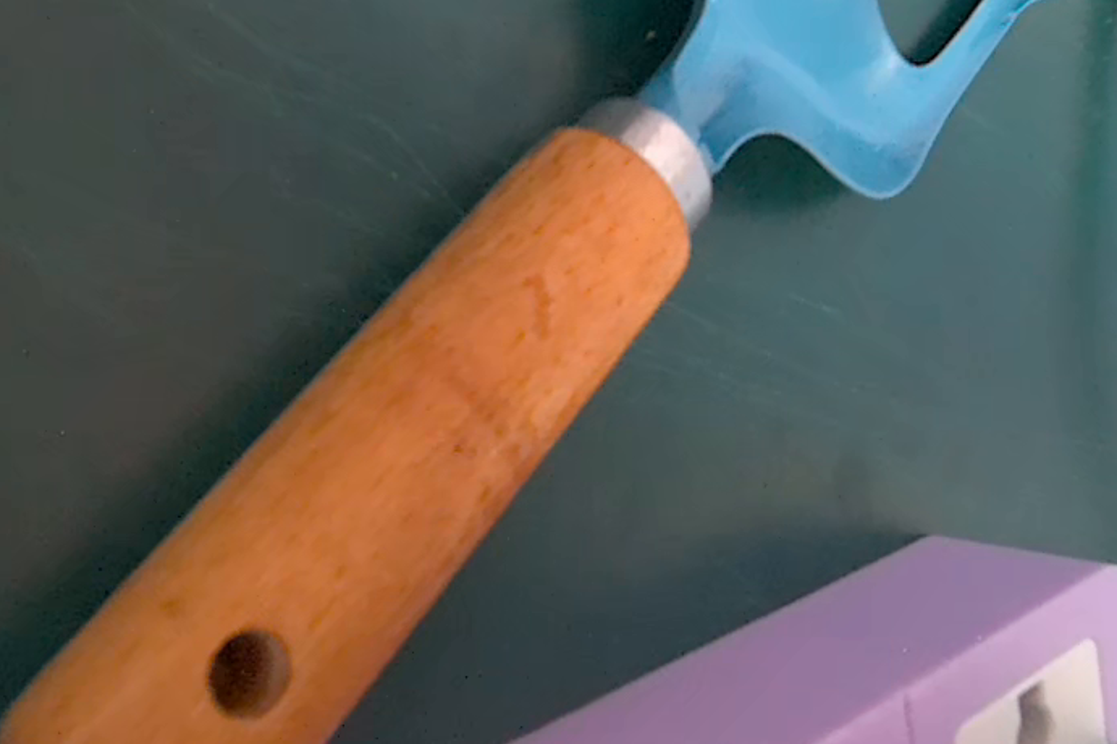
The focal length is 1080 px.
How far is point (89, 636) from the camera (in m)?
0.090
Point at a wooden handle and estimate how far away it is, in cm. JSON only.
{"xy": [177, 717], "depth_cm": 8.7}
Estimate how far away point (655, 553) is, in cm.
14.0
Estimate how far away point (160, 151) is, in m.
0.104
